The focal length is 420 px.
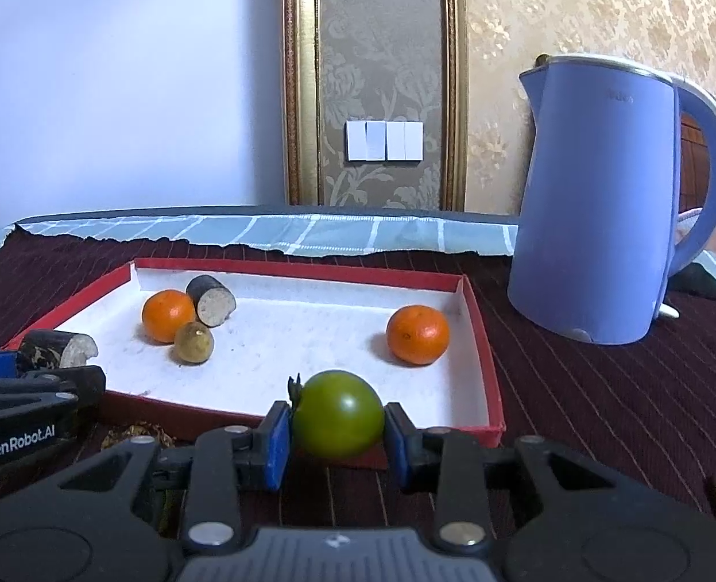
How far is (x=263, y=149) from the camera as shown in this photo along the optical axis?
966 mm

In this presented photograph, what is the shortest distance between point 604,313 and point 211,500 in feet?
1.101

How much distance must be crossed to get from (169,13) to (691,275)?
3.731 ft

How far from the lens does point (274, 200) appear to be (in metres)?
1.018

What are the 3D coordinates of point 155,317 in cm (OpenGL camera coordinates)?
(-15.2, -1.9, -29.7)

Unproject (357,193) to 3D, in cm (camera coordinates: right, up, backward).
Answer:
(0.0, 22.1, -95.5)

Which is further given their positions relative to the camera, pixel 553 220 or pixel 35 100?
pixel 35 100

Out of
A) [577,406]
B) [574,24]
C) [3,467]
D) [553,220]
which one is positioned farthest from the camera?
[574,24]

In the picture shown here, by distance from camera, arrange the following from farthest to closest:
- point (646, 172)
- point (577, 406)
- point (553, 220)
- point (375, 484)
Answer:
point (553, 220) > point (646, 172) > point (577, 406) > point (375, 484)

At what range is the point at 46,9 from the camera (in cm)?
70.6

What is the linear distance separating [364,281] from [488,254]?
0.221 m

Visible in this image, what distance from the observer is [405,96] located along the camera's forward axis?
0.889 m

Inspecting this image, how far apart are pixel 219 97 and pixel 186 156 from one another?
0.534 feet

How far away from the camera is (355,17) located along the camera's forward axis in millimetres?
805

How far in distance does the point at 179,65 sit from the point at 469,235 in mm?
787

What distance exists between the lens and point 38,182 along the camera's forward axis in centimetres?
87.8

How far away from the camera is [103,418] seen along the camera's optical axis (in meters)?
0.215

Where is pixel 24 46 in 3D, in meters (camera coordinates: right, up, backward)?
(-0.859, 0.659, -0.728)

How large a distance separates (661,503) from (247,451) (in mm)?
90

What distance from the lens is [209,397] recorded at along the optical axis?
25.1 centimetres

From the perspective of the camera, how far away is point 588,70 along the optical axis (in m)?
0.260

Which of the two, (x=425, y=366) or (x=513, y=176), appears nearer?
(x=425, y=366)

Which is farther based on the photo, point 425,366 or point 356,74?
point 356,74
